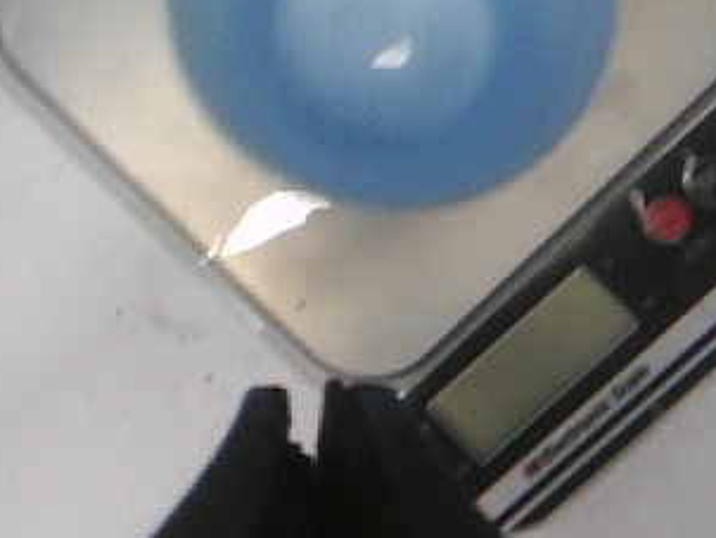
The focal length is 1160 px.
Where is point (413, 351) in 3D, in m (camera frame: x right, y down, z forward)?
(0.013, 0.020, 0.282)

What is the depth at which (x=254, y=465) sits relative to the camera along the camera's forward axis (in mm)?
104

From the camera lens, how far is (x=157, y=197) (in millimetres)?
279

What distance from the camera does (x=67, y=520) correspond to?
0.324 m

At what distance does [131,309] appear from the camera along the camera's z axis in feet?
1.048

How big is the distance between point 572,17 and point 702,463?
0.154m

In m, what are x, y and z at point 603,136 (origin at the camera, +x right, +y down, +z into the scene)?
(0.058, -0.032, 0.277)

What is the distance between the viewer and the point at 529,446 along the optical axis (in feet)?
0.980

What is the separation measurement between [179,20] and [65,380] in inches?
6.19

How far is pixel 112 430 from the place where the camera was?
0.322 meters

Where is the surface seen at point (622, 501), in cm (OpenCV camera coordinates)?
(7.1, 6.2, 32.0)

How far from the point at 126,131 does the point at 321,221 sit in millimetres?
52

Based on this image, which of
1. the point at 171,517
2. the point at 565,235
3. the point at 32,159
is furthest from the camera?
the point at 32,159

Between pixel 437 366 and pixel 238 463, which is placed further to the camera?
pixel 437 366

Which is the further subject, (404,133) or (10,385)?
(10,385)

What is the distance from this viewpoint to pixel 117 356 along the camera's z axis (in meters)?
0.320

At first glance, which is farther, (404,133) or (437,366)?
(437,366)

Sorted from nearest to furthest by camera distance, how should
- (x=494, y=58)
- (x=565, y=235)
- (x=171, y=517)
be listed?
(x=171, y=517) → (x=494, y=58) → (x=565, y=235)

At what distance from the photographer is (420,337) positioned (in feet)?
0.925

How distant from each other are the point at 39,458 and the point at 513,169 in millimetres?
177

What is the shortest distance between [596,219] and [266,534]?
215mm

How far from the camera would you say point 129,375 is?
32.1 cm
